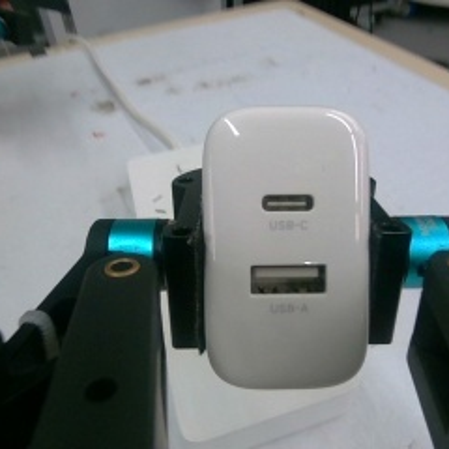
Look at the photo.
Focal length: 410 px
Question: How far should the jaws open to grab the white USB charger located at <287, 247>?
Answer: 35 millimeters

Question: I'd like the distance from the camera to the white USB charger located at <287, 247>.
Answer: 88 millimeters

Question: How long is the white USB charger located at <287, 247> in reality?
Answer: 62 millimeters

